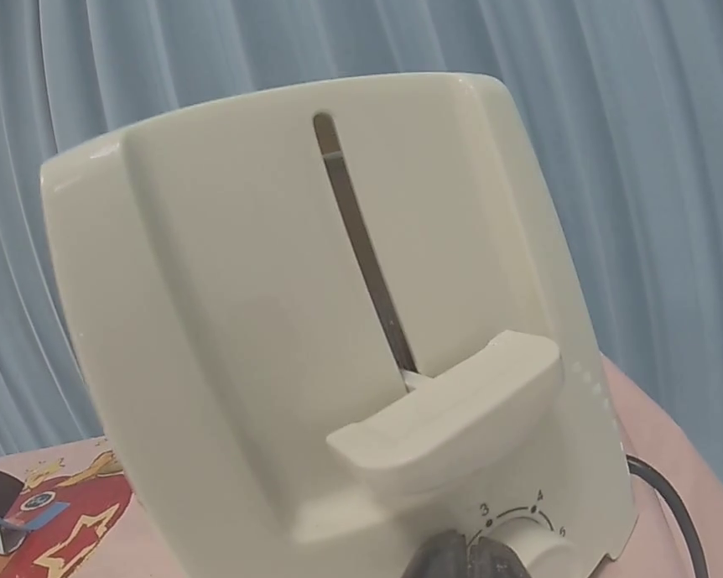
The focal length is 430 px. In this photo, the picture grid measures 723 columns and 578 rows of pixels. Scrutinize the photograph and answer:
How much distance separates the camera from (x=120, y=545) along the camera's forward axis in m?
0.258

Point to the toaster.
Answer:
(303,348)

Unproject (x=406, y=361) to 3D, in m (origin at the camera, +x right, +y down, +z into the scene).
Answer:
(0.010, 0.016, 0.096)

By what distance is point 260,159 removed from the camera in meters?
0.084

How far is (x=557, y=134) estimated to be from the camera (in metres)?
0.753

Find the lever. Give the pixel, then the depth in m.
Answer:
[448, 413], 0.075 m

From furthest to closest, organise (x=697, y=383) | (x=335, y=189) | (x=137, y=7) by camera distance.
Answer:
(x=137, y=7) > (x=697, y=383) > (x=335, y=189)

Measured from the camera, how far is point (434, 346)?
9.6 centimetres

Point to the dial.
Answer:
[533, 552]

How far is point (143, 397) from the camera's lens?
7.3cm

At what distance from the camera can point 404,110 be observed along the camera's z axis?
9.7 cm

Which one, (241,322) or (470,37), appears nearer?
(241,322)

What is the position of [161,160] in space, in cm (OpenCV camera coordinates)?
(-3.6, -2.3, 7.6)

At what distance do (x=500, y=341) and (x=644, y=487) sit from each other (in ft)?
0.381

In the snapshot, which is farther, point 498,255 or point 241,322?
point 498,255

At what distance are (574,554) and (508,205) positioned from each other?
9.0 cm

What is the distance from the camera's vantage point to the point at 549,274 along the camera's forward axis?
10.5cm

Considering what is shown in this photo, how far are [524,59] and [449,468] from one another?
882mm

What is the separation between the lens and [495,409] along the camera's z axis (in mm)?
71
